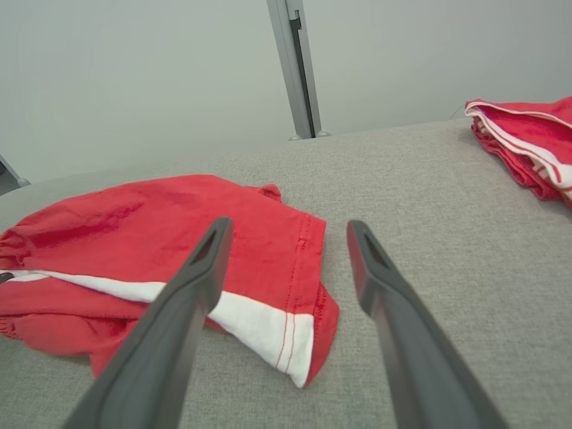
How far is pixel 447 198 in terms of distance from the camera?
0.825 ft

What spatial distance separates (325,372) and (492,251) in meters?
0.145

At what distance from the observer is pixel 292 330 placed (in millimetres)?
162

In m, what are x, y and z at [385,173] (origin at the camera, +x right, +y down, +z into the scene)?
(0.105, -0.044, 0.303)

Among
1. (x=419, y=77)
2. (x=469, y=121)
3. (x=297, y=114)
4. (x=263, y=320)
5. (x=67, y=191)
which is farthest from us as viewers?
(x=297, y=114)

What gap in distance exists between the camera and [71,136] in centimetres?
85.2

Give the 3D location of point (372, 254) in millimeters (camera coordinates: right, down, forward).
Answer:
(28, 13, 95)

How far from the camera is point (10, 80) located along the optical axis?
77.1 centimetres

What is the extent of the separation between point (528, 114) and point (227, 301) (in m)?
0.342

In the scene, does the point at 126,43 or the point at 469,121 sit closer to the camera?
the point at 469,121

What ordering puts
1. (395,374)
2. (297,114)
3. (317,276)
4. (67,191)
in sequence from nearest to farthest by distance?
(395,374) < (317,276) < (67,191) < (297,114)

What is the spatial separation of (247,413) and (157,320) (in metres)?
0.128

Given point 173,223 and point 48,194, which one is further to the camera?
point 48,194

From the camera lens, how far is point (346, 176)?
31.2 cm

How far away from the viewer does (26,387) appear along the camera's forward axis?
0.205 m

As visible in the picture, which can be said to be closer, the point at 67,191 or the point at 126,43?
the point at 67,191

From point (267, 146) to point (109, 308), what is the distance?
0.310m

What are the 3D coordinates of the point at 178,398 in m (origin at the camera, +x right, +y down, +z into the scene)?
(-0.023, 0.040, 0.063)

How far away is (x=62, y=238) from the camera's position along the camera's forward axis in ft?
0.800

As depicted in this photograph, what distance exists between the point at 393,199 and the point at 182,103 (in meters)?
0.638

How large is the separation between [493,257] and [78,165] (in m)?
1.090

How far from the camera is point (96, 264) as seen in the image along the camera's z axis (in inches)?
8.41

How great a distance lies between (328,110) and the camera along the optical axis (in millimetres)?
680
